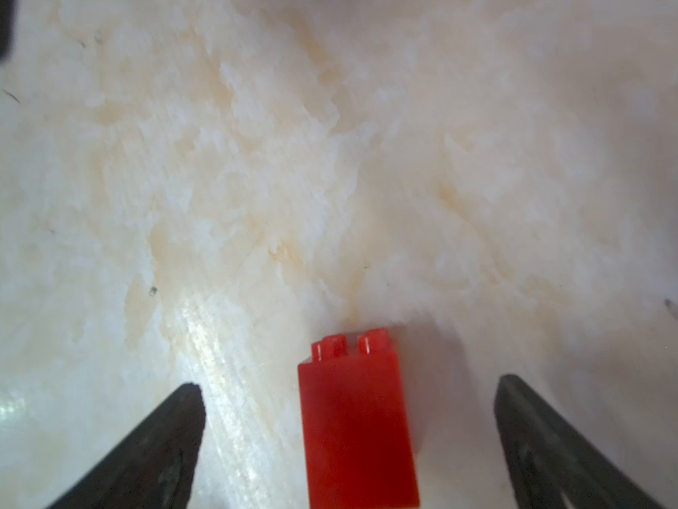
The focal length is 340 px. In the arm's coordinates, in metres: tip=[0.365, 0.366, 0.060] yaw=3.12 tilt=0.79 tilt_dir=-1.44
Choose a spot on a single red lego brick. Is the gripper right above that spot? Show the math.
Single red lego brick: at (358, 429)
Where the gripper would land: (358, 391)
Error right in the image: about 0.000 m
Error up in the image: about -0.010 m
Image right, in the arm's axes = (cos(yaw), sin(yaw)) = (cos(3.12), sin(3.12)) = (-1.000, 0.022)
Image up, in the arm's axes = (-sin(yaw), cos(yaw)) = (-0.022, -1.000)
Move = error right * image right + error up * image up = 0.000 * (-1.000, 0.022) + (-0.010) * (-0.022, -1.000) = (0.000, 0.010) m
Goal = tip + move = (0.365, 0.366) + (0.000, 0.010) = (0.365, 0.376) m
Distance to move = sqrt(0.000^2 + 0.010^2) = 0.010 m
Lined up (within 0.02 m)? 0.010 < 0.02, so yes
